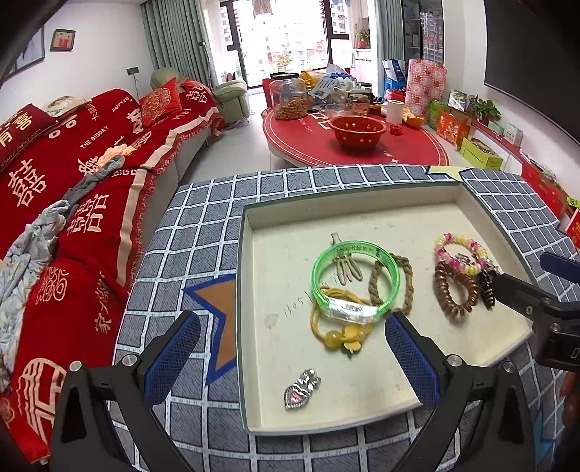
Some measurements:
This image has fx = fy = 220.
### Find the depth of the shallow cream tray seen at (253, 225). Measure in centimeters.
25.2 cm

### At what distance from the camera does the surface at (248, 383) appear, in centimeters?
13.2 cm

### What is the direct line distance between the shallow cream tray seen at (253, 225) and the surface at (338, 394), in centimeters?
19.2 cm

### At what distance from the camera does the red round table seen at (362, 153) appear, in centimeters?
60.6 cm

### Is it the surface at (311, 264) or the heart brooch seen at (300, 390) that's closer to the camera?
the heart brooch seen at (300, 390)

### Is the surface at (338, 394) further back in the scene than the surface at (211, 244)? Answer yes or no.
no

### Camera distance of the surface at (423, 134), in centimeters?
70.6 cm

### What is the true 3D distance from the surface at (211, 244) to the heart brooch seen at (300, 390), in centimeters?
18.8 cm

